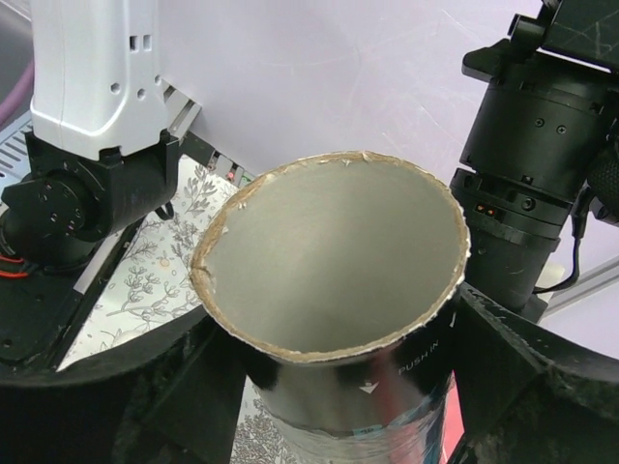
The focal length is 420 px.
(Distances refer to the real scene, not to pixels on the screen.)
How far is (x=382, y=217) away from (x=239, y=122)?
54.2cm

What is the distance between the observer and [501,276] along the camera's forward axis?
7.07 inches

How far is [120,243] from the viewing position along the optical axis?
0.418m

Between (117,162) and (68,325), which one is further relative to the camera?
(68,325)

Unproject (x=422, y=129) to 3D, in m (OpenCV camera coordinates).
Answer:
(0.163, -0.148, 0.591)

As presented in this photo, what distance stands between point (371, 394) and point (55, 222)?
274mm

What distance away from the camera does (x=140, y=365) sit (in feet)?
0.251

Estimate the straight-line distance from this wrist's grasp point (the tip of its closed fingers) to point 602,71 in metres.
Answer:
0.131

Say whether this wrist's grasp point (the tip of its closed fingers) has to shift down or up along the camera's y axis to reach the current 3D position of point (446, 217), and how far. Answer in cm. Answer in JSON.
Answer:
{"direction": "up", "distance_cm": 2.4}

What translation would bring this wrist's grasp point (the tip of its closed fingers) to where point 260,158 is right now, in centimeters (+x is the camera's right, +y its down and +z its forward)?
(-8.8, -13.4, 51.2)

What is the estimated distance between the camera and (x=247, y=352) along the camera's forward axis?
0.095 metres

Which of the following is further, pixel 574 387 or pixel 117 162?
pixel 117 162

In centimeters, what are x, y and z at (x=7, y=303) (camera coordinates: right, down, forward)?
(-22.1, 5.2, 32.7)

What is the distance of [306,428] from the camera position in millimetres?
107

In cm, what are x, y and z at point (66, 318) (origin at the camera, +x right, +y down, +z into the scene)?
(-19.2, 6.9, 35.1)

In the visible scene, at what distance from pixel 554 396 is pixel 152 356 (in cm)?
7.3

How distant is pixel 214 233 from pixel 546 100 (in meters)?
0.140

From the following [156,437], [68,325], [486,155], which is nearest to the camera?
[156,437]

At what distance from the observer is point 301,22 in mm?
518

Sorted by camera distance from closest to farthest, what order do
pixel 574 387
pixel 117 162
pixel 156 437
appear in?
1. pixel 574 387
2. pixel 156 437
3. pixel 117 162

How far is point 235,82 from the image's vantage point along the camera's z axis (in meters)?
0.584

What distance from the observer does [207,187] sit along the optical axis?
53.5 cm

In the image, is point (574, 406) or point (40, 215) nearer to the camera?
point (574, 406)

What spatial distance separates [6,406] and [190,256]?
0.419 metres

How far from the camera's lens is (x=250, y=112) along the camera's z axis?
61.1 cm

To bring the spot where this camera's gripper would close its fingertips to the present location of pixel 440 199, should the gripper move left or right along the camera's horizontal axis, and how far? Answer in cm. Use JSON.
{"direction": "right", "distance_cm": 2.0}

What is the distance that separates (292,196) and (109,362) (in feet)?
0.205
